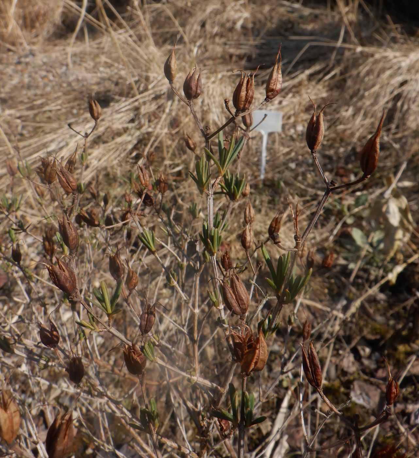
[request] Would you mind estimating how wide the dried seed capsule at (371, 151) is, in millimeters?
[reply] 4 mm
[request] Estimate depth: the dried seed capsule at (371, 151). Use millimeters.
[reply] 132 mm
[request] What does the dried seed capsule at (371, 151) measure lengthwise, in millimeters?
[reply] 16 mm
